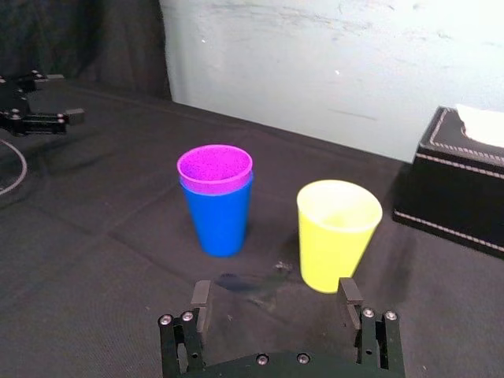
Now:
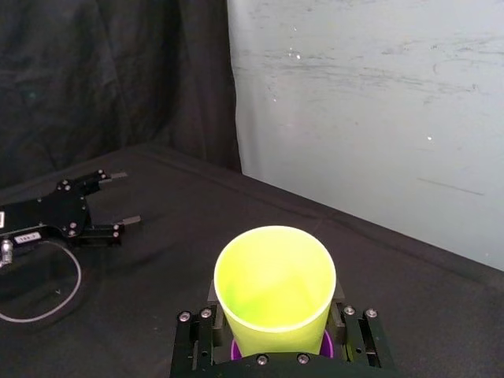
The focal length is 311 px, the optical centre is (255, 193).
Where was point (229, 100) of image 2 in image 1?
[158, 37]
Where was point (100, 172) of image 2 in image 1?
[35, 72]
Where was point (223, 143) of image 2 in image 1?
[153, 83]
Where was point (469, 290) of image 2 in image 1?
[356, 166]
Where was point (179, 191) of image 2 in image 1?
[114, 115]
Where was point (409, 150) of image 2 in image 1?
[322, 83]
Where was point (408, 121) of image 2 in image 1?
[320, 57]
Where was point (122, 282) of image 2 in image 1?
[66, 178]
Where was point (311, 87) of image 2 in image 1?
[237, 27]
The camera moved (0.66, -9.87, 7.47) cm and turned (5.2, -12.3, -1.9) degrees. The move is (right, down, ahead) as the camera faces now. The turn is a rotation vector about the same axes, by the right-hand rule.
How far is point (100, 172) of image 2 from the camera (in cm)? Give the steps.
Match in image 1: (35, 72)
Lens distortion: small
Corrected for the turn = (35, 72) rotated by (-5.2, 12.3, 1.9) degrees = (131, 110)
Disparity in y = 110 - 172 = -62 px
Pixels from centre = 110 - 193 = -83 px
Depth = (focal length * move down - pixels from centre * move ahead) / disparity = (311 * (-9.87) - (-83) * 7.47) / (-62) = (-3069.57 - (-620.01)) / (-62) = -2449.56 / (-62) = 39.5 cm
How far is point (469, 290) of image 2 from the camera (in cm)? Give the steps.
Match in image 1: (356, 166)
Lens distortion: small
Corrected for the turn = (356, 166) rotated by (-5.2, 12.3, 1.9) degrees = (437, 198)
Disparity in y = 198 - 290 = -92 px
Pixels from centre = 198 - 193 = 5 px
Depth = (focal length * move down - pixels from centre * move ahead) / disparity = (311 * (-9.87) - 5 * 7.47) / (-92) = (-3069.57 - 37.35) / (-92) = -3106.92 / (-92) = 33.8 cm
